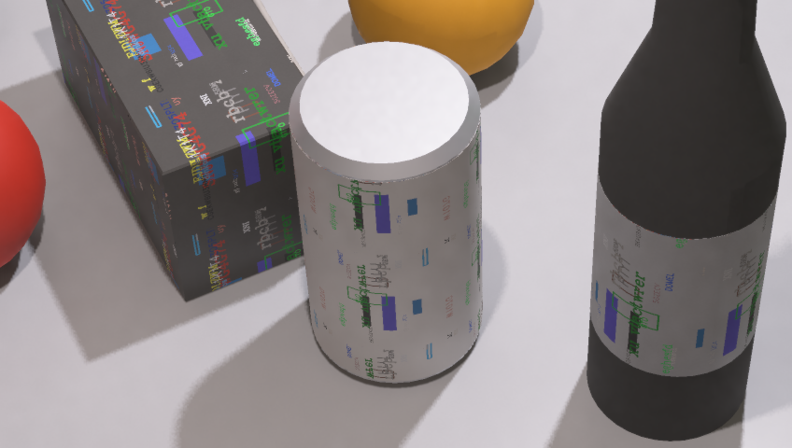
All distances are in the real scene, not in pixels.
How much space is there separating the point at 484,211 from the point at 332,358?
9.8 centimetres

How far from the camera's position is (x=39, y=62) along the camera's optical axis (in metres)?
0.884

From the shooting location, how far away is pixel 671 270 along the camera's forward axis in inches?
26.29

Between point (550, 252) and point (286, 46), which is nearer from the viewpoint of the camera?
point (550, 252)

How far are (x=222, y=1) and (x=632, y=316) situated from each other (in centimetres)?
21.6

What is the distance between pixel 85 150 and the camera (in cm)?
84.9

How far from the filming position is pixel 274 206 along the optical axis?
0.777m

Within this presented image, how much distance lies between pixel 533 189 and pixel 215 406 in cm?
16.3

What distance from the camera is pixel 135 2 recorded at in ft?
2.612

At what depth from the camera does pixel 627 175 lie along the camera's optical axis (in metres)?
0.647

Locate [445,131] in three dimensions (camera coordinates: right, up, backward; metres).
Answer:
(0.017, 0.031, -0.681)

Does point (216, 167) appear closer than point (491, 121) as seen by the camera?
Yes

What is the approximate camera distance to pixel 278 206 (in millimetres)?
778

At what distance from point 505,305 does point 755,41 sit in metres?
0.196

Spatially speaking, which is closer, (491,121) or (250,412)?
(250,412)

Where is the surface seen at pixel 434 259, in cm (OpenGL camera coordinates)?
(1.4, -1.3, -71.0)

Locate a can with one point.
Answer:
(390,208)

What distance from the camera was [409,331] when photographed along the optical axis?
2.414ft
